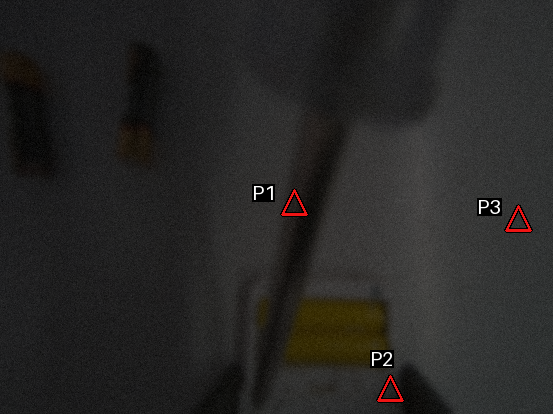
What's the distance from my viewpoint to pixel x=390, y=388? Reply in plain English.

It's roughly 3.1 in from the lens.

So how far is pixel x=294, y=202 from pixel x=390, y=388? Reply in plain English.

My estimate is 2.8 in.

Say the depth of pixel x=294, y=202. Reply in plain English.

4.1 in from the camera.

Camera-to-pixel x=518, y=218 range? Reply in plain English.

Somewhere near 3.6 in.

